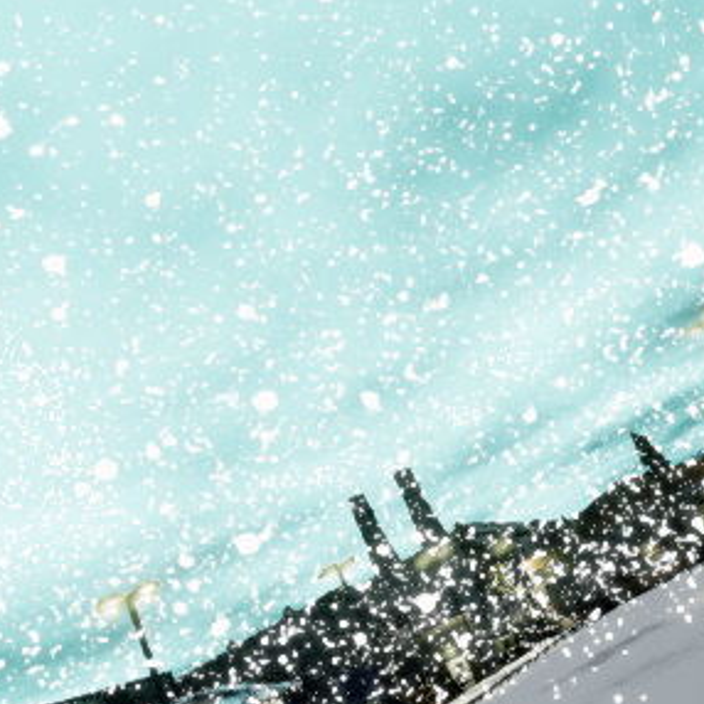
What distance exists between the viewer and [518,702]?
91.8ft

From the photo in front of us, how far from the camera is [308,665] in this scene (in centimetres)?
5413

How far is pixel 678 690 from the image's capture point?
13.6m

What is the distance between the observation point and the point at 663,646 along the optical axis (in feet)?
69.6

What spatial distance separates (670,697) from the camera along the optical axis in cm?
1329

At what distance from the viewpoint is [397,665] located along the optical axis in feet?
196
